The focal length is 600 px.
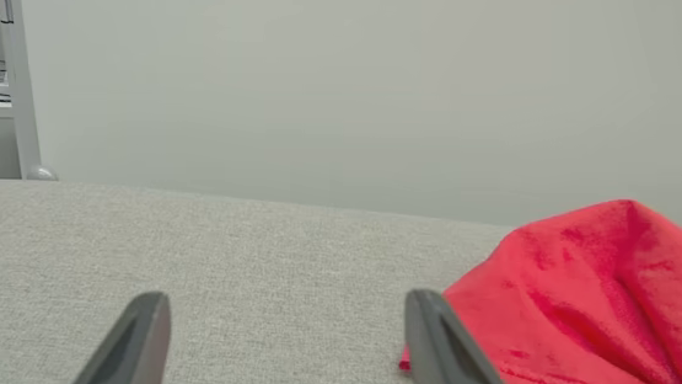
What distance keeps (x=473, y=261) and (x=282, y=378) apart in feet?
0.626

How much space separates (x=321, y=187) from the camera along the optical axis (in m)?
0.753

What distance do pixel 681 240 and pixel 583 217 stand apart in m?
0.053

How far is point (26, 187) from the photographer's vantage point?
1.540 ft

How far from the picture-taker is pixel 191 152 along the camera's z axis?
29.14 inches

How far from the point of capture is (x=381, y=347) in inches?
12.67

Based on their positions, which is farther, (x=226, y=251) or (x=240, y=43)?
(x=240, y=43)

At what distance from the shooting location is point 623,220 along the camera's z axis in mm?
386

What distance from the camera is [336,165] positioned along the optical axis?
740 mm

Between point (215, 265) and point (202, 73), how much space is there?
37.8 cm

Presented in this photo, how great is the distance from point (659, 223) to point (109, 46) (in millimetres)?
581

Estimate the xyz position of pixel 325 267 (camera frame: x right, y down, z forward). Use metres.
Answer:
(-0.011, 0.049, 0.393)

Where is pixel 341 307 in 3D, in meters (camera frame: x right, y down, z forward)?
(0.000, 0.067, 0.352)

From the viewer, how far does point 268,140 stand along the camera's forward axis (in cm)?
73.1

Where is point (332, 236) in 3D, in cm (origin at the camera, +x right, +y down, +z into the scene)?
(-0.7, 3.3, 44.0)

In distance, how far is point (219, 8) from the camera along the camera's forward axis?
0.669 m

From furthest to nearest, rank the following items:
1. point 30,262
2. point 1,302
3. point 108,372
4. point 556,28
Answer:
point 556,28 → point 30,262 → point 1,302 → point 108,372

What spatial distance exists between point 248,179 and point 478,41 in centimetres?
30.2

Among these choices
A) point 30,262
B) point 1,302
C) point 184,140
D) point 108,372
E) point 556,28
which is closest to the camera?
point 108,372

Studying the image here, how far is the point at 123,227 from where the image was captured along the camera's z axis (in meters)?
0.410

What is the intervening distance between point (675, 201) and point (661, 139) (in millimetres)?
80

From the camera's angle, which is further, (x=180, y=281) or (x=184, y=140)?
(x=184, y=140)

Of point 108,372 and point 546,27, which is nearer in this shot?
point 108,372
